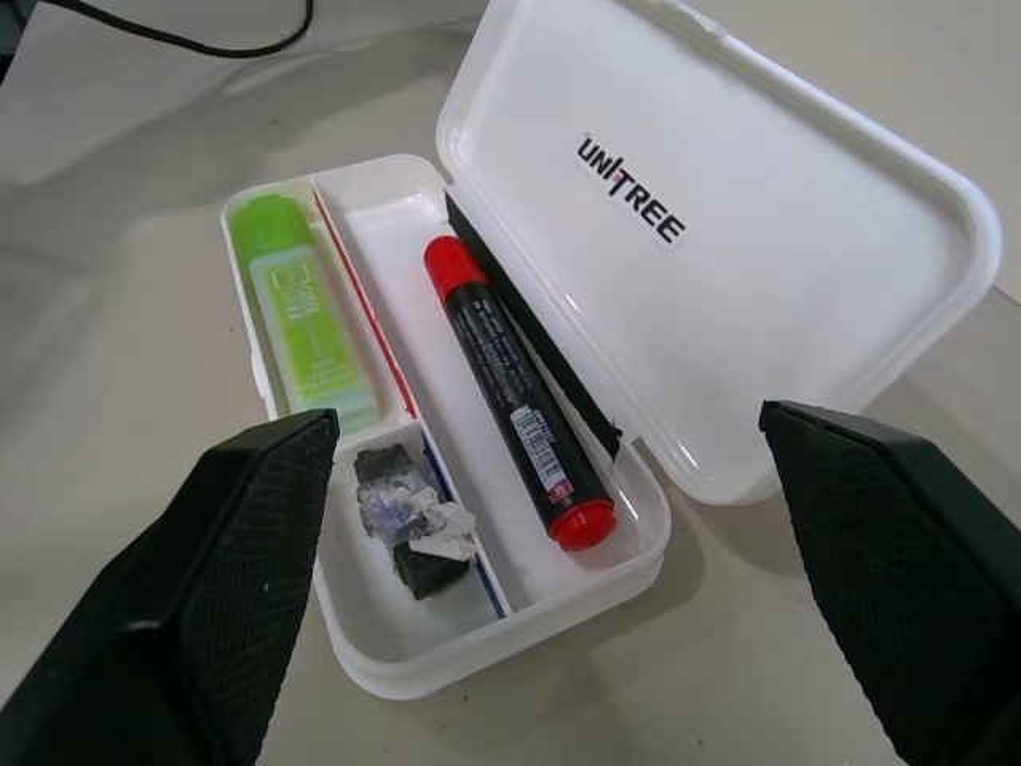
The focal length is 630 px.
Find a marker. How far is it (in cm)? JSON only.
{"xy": [509, 383], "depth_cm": 19.0}
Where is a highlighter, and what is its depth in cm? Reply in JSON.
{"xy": [311, 311], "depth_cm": 21.6}
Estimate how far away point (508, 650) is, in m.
0.15
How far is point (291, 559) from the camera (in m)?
0.08
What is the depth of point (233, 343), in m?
0.24
